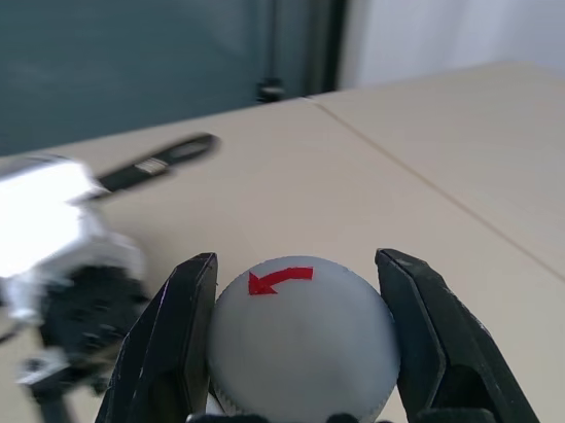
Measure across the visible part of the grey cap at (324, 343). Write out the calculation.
Real size ≈ 4.7 cm
Endpoints: (208, 343), (396, 343)
Apparent size = 396 - 208 = 188 px
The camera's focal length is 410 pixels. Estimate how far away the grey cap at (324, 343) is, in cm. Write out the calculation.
Depth = focal length · real size / apparent size = 410 · 4.7 / 188 = 10.2 cm
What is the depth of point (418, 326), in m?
0.093
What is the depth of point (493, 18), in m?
1.389
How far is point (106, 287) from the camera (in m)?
0.194
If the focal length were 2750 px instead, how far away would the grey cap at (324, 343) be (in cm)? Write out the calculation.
Depth = focal length · real size / apparent size = 2750 · 4.7 / 188 = 68.8 cm
